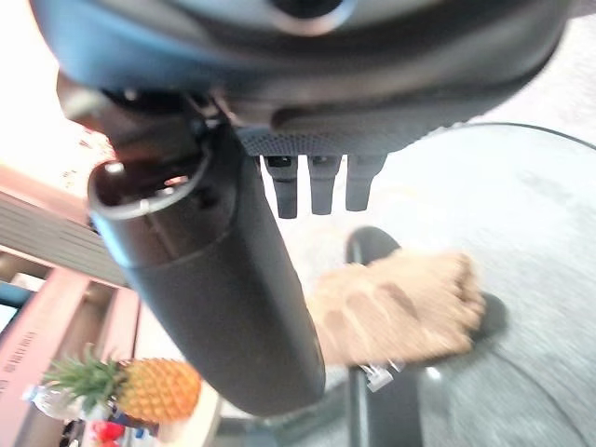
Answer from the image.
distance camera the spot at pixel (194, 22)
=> The spot at pixel (194, 22) sits about 4.3 centimetres away.
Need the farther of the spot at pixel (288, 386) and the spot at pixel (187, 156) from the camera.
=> The spot at pixel (288, 386) is the farther one.
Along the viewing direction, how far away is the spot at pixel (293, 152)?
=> It's roughly 8.1 centimetres from the lens.
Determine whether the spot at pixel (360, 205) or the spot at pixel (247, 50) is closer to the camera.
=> The spot at pixel (247, 50) sits closer.
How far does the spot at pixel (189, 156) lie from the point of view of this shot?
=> It's 6.1 centimetres away.
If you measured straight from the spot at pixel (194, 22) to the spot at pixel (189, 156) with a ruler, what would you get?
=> They're about 2.5 centimetres apart.
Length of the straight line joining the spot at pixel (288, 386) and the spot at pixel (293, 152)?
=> 7.6 centimetres
